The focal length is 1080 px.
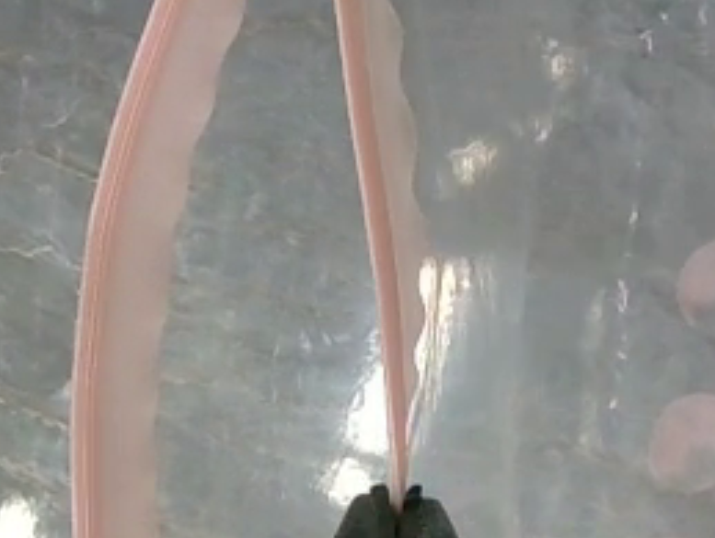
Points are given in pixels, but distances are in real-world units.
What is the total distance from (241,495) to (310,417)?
0.040 metres

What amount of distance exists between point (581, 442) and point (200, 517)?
13.9cm

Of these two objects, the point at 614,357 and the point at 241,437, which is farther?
the point at 241,437

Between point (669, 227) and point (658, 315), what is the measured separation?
2.5 cm

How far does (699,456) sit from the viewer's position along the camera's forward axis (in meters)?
0.298

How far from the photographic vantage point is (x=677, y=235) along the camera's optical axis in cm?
29.5

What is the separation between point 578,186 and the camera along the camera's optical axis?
12.01 inches

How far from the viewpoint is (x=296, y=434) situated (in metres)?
0.352

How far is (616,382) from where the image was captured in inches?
12.04

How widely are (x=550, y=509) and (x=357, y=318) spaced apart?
0.083 meters

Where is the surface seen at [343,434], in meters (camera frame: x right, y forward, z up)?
(-0.004, 0.346, -0.054)

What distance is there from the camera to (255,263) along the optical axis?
353 mm

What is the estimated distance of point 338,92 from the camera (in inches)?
13.15

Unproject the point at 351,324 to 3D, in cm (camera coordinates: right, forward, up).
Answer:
(-0.1, 34.0, -1.8)

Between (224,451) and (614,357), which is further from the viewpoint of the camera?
(224,451)

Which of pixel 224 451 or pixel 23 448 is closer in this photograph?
pixel 224 451

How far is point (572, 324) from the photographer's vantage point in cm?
30.9
